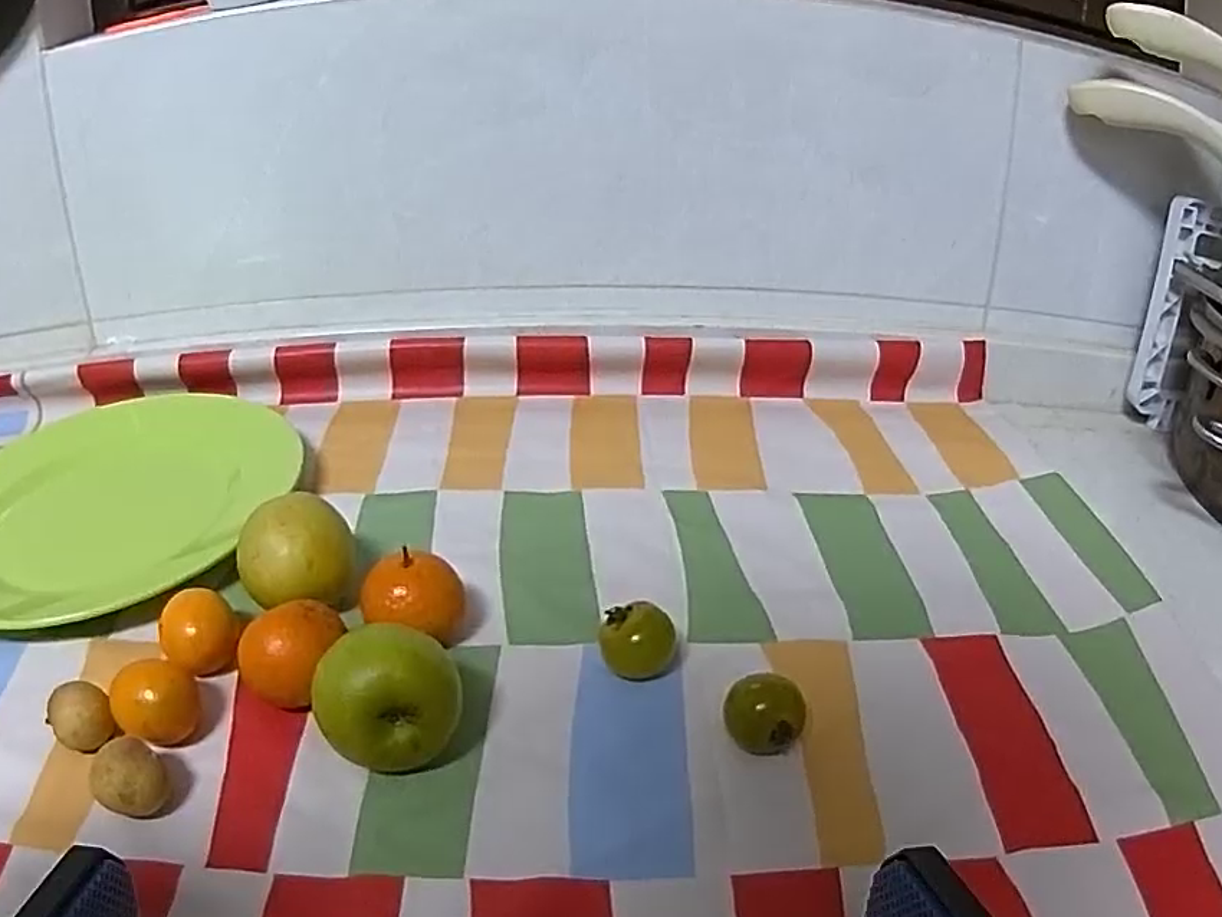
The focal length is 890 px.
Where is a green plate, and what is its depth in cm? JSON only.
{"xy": [111, 505], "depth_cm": 43.8}
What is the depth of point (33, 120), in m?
0.435
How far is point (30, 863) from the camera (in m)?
0.260
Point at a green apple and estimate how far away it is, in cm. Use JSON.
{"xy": [390, 700], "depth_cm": 27.5}
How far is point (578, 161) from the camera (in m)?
0.462
